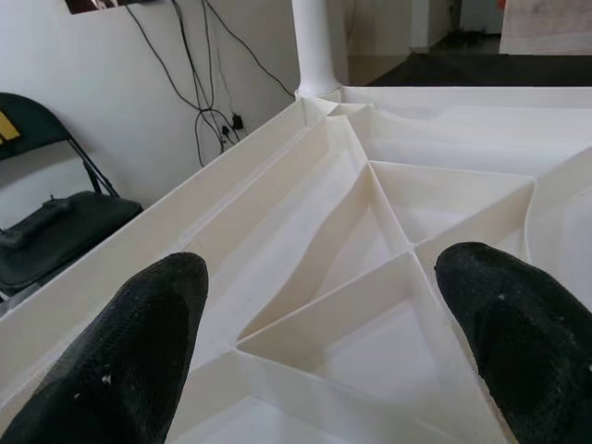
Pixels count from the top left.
Looking through the camera, the triangular ribs near [371, 250] is about 19.3 cm away.
The surface at [478, 248] has a depth from the camera of 9.1 cm.
The camera sees the surface at [524, 366] at a depth of 6.9 cm.
Of the surface at [131, 386] and the surface at [18, 245], the shallower in depth is the surface at [131, 386].
As the crow flies, the surface at [18, 245] to the triangular ribs near [371, 250] is 103.6 cm.
Ranking the surface at [326, 335] and the surface at [570, 322] by depth, the farther comes out as the surface at [326, 335].
Relative to the camera, the surface at [404, 195] sits at a depth of 21.0 cm.
The surface at [478, 248] and the surface at [326, 335] are 7.5 cm apart.
